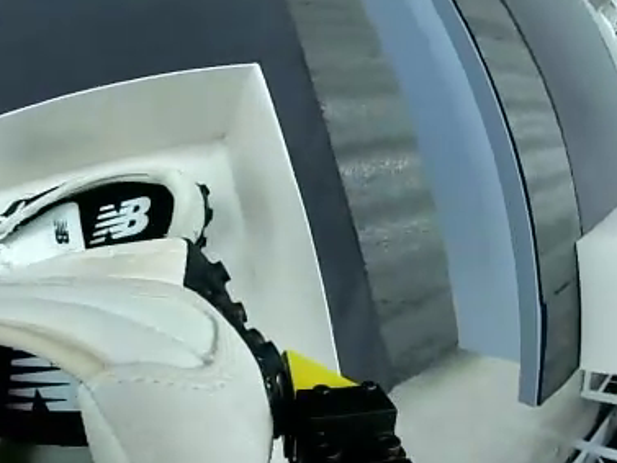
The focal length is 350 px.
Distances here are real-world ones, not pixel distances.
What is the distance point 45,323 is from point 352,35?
46.8 centimetres

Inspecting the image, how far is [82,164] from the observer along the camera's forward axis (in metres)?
0.266

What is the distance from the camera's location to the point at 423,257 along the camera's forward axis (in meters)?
0.411

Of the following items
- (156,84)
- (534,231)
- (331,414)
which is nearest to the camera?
(331,414)

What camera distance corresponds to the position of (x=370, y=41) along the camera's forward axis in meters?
0.421

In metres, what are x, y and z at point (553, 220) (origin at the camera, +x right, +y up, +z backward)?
(0.483, 0.017, -0.550)

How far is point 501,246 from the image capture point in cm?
59.1

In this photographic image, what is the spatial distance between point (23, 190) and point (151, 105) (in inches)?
7.16

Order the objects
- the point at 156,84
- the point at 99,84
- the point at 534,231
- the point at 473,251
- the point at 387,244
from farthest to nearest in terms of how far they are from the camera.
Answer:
the point at 473,251 → the point at 534,231 → the point at 387,244 → the point at 99,84 → the point at 156,84

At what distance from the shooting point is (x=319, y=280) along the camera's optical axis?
0.656 feet

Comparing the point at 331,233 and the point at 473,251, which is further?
the point at 473,251

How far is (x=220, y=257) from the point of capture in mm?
317

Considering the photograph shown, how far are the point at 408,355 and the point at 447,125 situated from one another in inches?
18.72

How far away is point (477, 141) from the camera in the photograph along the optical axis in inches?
23.42

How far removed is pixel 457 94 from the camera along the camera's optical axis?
60.4 cm

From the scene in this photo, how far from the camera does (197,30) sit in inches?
13.13

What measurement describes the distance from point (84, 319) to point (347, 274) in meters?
0.318

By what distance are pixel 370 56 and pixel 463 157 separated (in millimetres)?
324

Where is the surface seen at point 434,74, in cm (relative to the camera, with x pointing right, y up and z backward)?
(27.4, 32.1, -63.8)

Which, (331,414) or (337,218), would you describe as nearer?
(331,414)

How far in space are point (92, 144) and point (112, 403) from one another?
0.251 meters

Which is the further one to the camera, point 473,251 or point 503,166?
point 473,251

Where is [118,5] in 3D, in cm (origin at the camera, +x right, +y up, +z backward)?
(-21.6, 27.2, -30.1)
